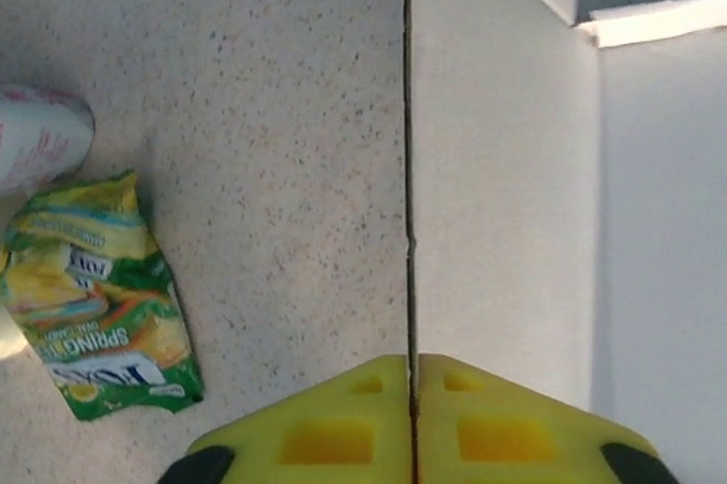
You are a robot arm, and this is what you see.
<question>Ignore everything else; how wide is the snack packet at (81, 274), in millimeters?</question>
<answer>About 97 mm across.</answer>
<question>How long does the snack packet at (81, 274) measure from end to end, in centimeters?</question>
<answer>That's around 14.6 cm.</answer>
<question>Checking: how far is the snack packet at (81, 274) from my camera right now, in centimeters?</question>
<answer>Approximately 32.0 cm.</answer>
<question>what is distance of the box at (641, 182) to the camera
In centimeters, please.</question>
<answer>That's 24.0 cm.</answer>
